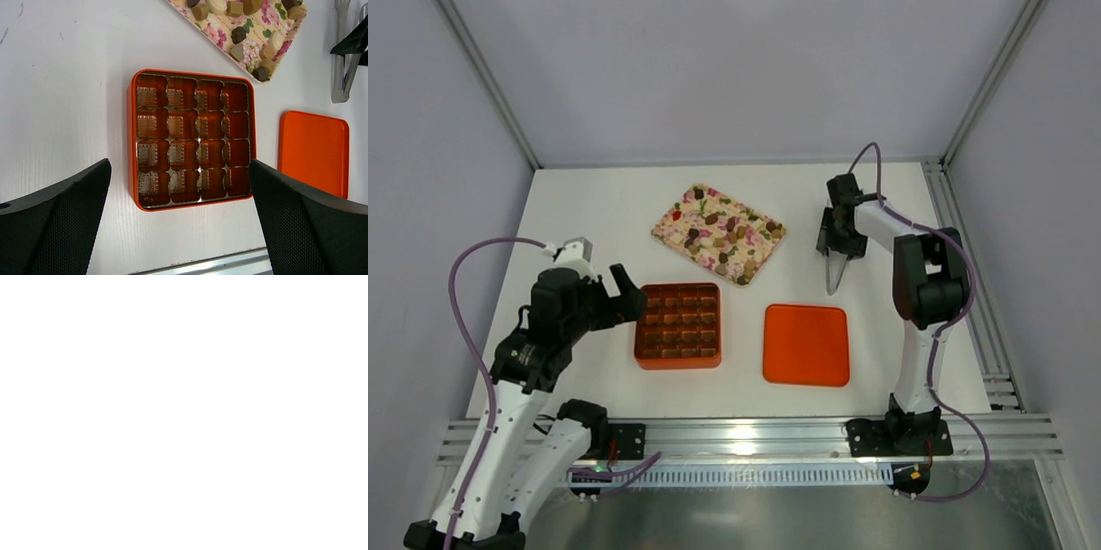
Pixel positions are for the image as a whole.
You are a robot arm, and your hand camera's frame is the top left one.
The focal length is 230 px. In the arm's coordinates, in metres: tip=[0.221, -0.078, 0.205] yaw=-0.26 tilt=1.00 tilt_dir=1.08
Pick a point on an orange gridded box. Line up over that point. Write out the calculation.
Orange gridded box: at (133, 138)
Going straight down, the gripper lands at: (136, 161)
Error right in the image ≈ -0.011 m
Error up in the image ≈ 0.030 m
Image right, in the arm's axes = (cos(yaw), sin(yaw)) = (cos(-0.26), sin(-0.26)) = (0.966, -0.257)
Image up, in the arm's axes = (-sin(yaw), cos(yaw)) = (0.257, 0.966)
Move = error right × image right + error up × image up = -0.011 × (0.966, -0.257) + 0.030 × (0.257, 0.966) = (-0.003, 0.032) m
Target = tip + move = (0.221, -0.078) + (-0.003, 0.032) = (0.218, -0.046) m
Distance to move = √((-0.003)² + 0.032²) = 0.032 m
Lined up before moving (within 0.02 m)? 0.032 ≥ 0.02, so no
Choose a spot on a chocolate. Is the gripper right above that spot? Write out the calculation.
Chocolate: at (238, 34)
Going straight down, the gripper lands at: (136, 161)
Error right in the image ≈ 0.164 m
Error up in the image ≈ 0.213 m
Image right, in the arm's axes = (cos(yaw), sin(yaw)) = (cos(-0.26), sin(-0.26)) = (0.966, -0.257)
Image up, in the arm's axes = (-sin(yaw), cos(yaw)) = (0.257, 0.966)
Move = error right × image right + error up × image up = 0.164 × (0.966, -0.257) + 0.213 × (0.257, 0.966) = (0.213, 0.164) m
Target = tip + move = (0.221, -0.078) + (0.213, 0.164) = (0.434, 0.086) m
Distance to move = √(0.213² + 0.164²) = 0.269 m
Lined up (within 0.02 m)? 0.269 ≥ 0.02, so no
